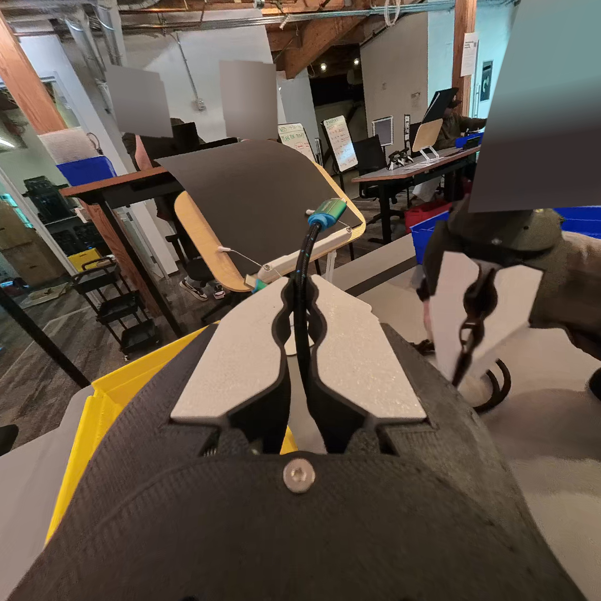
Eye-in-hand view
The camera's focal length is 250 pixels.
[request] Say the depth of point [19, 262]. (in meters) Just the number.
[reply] 4.38
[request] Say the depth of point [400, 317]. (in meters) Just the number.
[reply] 0.51
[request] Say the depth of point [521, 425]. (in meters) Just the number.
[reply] 0.29
